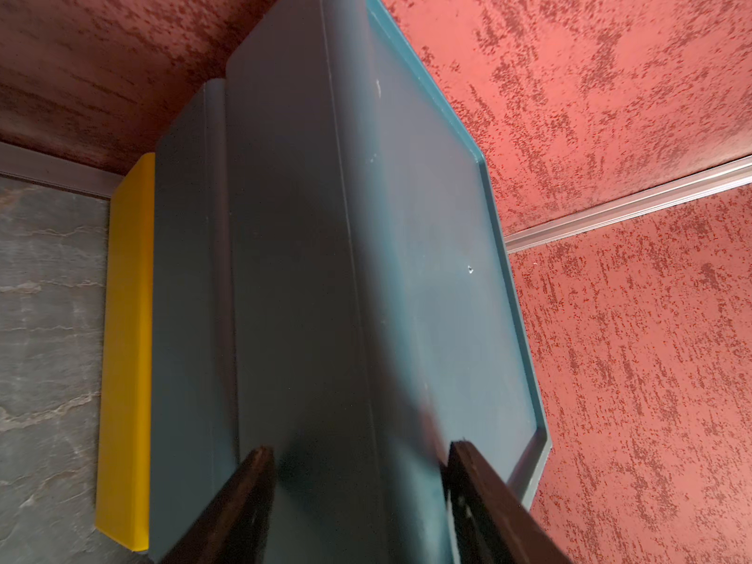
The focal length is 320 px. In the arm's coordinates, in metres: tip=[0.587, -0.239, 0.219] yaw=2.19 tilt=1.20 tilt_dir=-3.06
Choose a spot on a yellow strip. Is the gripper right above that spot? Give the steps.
Yellow strip: at (122, 486)
Spot straight below the gripper: (362, 458)
Offset right in the image ≈ -0.010 m
Offset up in the image ≈ -0.014 m
Image right, in the arm's axes = (cos(yaw), sin(yaw)) = (cos(2.19), sin(2.19)) = (-0.580, 0.814)
Image up, in the arm's axes = (-sin(yaw), cos(yaw)) = (-0.814, -0.580)
Move = offset right × image right + offset up × image up = -0.010 × (-0.580, 0.814) + (-0.014) × (-0.814, -0.580) = (0.017, 0.000) m
Target = tip + move = (0.587, -0.239) + (0.017, 0.000) = (0.604, -0.239) m
Distance to move = √(0.017² + 0.000²) = 0.017 m
Lined up (within 0.02 m)? 0.017 < 0.02, so yes
